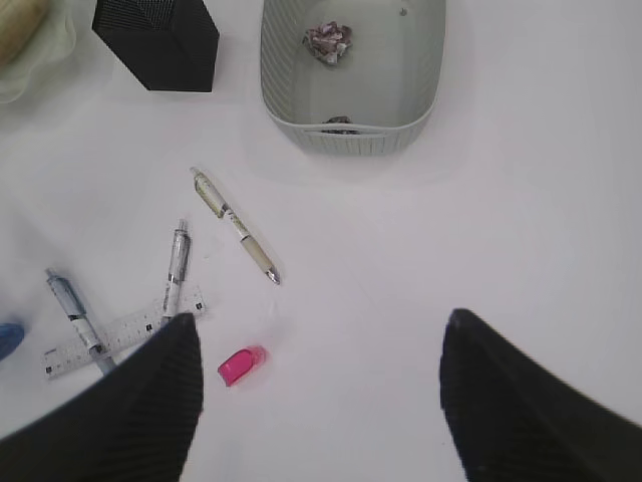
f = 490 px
pointing at the pink sharpener at <251, 356>: required horizontal and vertical move
A: right: 2.1 inches, down: 8.0 inches
B: left: 2.1 inches, down: 8.0 inches
C: right: 2.1 inches, up: 8.0 inches
D: left: 2.1 inches, up: 8.0 inches
Answer: B
fingertips to the pink sharpener at <251, 356>, forward component along the gripper's pointing direction only?
A: 4.4 inches
B: 9.3 inches
Answer: B
